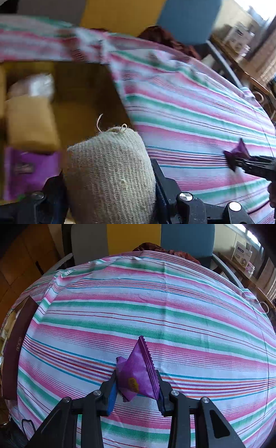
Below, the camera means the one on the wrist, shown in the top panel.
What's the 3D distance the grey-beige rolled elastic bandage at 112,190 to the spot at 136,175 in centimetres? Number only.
1.5
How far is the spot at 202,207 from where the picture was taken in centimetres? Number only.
6.8
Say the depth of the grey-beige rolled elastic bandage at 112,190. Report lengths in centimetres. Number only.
7.5
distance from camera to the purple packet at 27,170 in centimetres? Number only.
13.2
